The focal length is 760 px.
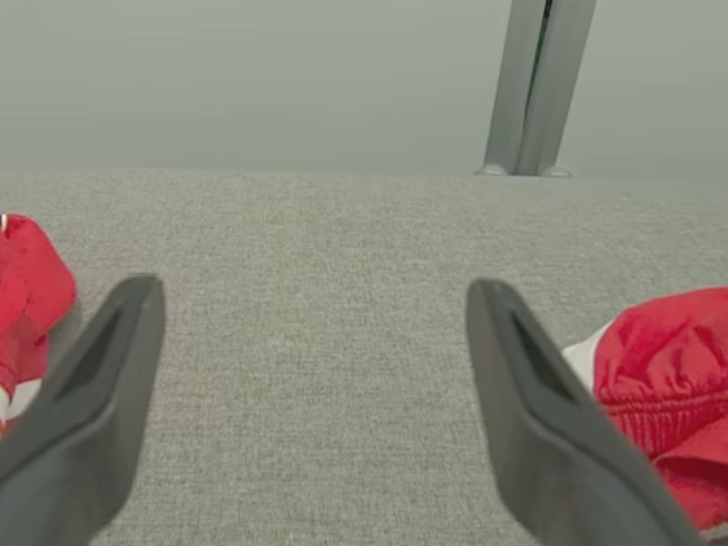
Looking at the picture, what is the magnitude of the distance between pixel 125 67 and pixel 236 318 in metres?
0.464

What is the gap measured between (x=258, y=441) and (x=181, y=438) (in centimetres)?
2.6

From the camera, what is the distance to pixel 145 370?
9.2cm

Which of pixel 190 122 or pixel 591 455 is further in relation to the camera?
pixel 190 122

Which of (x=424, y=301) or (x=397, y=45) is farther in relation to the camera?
(x=397, y=45)

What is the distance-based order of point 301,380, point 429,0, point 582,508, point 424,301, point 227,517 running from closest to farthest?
point 582,508 < point 227,517 < point 301,380 < point 424,301 < point 429,0

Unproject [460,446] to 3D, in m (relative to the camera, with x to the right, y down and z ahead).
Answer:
(0.032, 0.059, 0.261)

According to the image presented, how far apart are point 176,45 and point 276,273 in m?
0.422

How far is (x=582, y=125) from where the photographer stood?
763mm

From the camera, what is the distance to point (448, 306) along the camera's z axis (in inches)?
12.89

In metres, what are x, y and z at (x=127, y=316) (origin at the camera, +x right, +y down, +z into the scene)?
(-0.030, 0.006, 0.094)

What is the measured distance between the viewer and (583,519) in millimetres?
76

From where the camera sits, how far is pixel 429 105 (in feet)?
2.408

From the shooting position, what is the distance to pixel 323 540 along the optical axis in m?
0.226

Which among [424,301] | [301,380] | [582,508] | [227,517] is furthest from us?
[424,301]

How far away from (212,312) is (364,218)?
113 millimetres

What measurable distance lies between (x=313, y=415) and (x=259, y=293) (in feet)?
0.252

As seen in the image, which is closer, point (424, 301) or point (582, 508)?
point (582, 508)

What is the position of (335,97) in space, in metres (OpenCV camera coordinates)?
(-0.028, -0.168, 0.721)

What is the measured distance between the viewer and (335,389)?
27.8 cm

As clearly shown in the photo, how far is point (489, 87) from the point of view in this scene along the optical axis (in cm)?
73.1

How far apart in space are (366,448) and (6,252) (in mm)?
137

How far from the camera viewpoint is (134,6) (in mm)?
657
